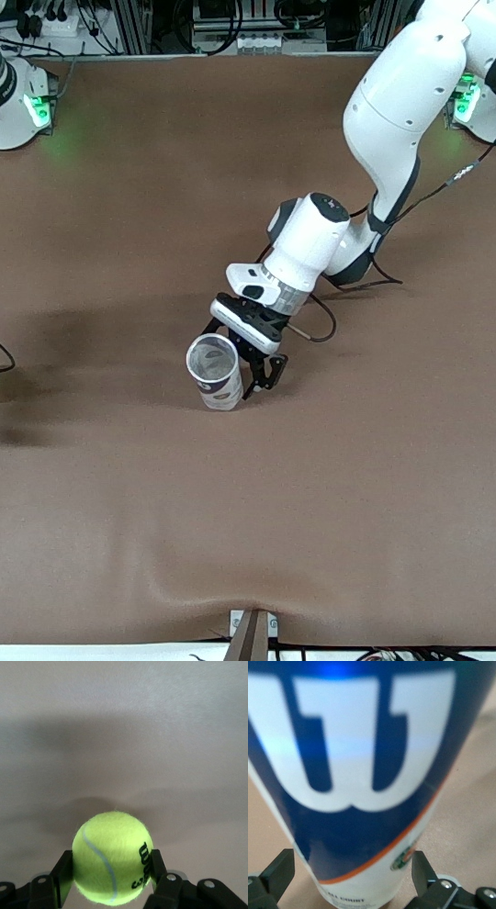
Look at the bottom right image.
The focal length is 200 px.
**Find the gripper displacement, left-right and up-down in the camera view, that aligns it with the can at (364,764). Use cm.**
right: 1.0 cm, up: 7.8 cm

